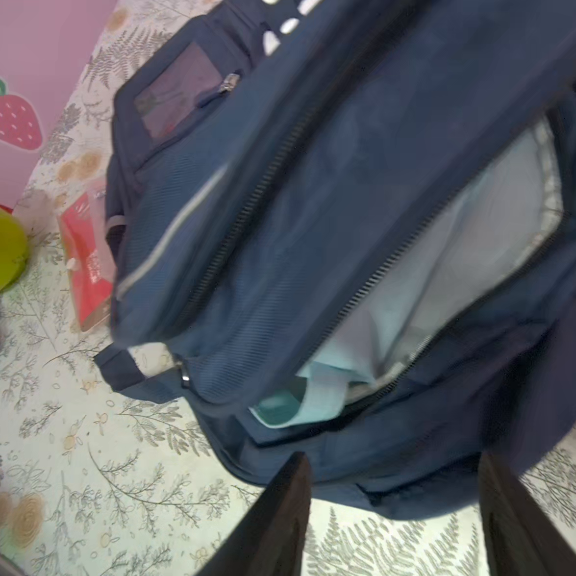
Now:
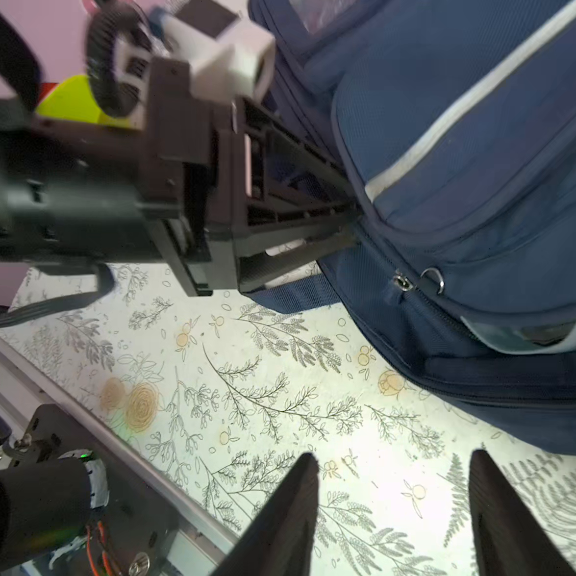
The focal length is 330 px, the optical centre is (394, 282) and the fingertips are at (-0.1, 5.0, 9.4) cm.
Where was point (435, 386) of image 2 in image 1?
[241, 475]
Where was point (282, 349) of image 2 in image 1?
[159, 439]
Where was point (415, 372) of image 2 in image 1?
[231, 461]
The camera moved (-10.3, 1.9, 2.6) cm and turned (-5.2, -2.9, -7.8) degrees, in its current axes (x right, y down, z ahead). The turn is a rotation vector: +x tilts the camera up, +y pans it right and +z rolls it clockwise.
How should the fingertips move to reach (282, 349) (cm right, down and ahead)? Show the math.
Same point in image 1: (159, 439)
Lens distortion: small
Corrected for the turn = (159, 439) rotated by (5.2, 2.9, 7.8) degrees = (175, 370)
Disparity in x = 175 - 282 = -107 px
Pixels from centre = 175 - 394 = -219 px
Depth = (focal length × move right - pixels from centre × move ahead) / disparity = (330 × (-10.3) - (-219) × 2.6) / (-107) = (-3399 - (-569.4)) / (-107) = -2829.6 / (-107) = 26.4 cm
Right of the camera ≈ -9.0 cm
Down from the camera ≈ 5.0 cm
Offset = (right, down, depth) - fingertips = (-9.0, 5.0, 26.4) - (-0.1, 5.0, 9.4) = (-8.9, 0.0, 17.0) cm
Would the fingertips close on that exact spot? no
